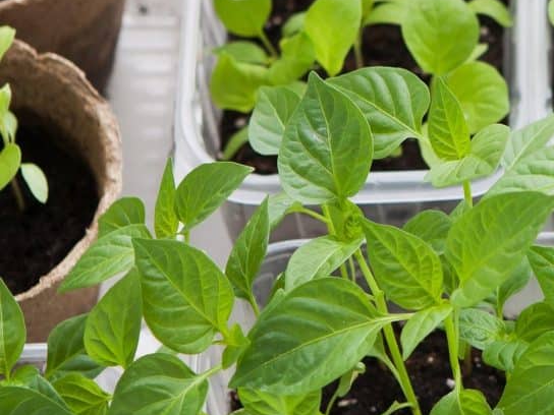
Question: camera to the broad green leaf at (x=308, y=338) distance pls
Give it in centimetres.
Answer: 61

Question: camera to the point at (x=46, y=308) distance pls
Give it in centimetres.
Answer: 72

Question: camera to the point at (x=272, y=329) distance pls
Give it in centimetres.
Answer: 60

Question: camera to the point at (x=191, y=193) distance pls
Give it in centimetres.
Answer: 64

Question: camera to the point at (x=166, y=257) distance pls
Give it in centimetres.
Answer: 61

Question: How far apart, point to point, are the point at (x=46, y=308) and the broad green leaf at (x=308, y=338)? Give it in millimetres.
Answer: 147

